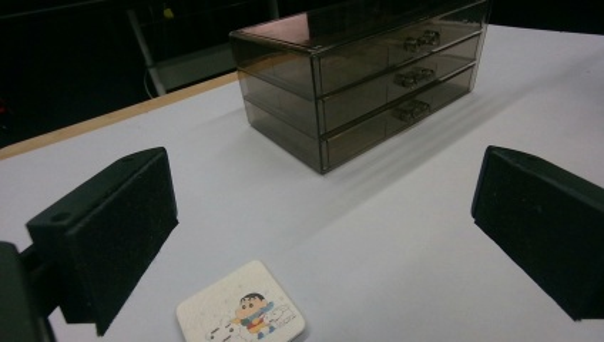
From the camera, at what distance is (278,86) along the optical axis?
10.48 inches

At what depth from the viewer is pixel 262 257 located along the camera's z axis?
0.21 m

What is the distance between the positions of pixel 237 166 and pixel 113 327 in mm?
162

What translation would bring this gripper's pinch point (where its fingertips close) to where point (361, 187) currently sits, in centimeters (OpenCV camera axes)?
(3.9, 1.2, 14.6)

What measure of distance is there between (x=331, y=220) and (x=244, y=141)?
0.500 feet

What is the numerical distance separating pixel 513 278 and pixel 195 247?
8.11 inches

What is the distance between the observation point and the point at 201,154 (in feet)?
1.07

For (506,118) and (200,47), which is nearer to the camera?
(506,118)

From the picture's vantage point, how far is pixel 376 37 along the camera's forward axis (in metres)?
0.24

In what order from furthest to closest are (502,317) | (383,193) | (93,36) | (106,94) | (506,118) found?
1. (106,94)
2. (93,36)
3. (506,118)
4. (383,193)
5. (502,317)

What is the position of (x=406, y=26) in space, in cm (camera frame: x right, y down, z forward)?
(8.7, -12.0, 25.6)

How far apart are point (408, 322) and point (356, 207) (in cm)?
9.2

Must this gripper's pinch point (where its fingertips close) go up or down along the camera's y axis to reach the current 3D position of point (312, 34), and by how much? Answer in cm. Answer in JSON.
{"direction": "up", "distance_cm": 11.3}

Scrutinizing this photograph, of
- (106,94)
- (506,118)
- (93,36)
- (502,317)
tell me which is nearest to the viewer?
(502,317)

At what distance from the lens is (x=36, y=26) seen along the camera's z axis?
134.6 centimetres

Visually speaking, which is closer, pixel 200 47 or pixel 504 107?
pixel 504 107

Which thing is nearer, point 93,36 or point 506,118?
point 506,118

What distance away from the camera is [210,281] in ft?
0.66

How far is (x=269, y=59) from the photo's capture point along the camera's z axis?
0.849 feet

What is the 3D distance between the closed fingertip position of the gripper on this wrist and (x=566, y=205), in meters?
0.07

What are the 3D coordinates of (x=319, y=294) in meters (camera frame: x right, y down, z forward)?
(0.011, 0.074, 0.185)

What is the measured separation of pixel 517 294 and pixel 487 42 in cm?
50.0

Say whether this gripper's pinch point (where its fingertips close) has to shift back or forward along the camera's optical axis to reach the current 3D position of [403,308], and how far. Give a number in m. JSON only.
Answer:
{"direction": "forward", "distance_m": 0.061}

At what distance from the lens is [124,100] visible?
5.266 ft

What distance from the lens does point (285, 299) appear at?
17.9cm

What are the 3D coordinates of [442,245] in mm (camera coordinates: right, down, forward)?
(92, 49, 203)

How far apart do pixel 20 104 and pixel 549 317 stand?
201.0 cm
